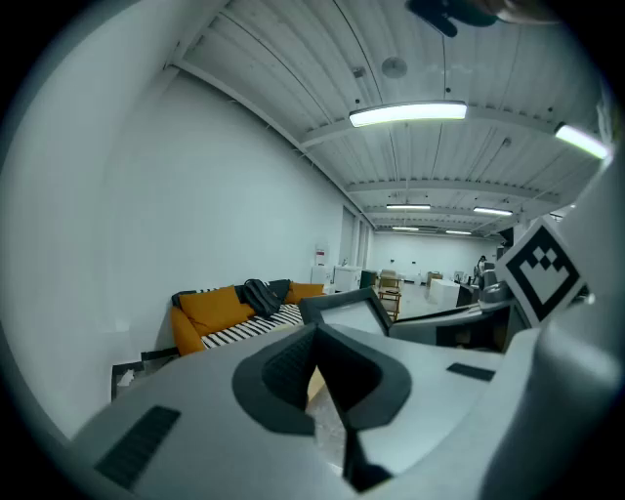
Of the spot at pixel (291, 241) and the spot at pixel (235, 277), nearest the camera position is the spot at pixel (235, 277).
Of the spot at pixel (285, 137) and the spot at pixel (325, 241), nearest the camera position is the spot at pixel (285, 137).
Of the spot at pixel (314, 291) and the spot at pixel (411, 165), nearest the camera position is the spot at pixel (314, 291).
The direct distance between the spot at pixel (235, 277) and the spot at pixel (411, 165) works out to three hundred forty-two centimetres.
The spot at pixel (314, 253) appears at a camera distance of two hundred eighty-one centimetres.
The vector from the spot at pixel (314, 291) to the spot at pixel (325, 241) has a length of one hundred thirteen centimetres.
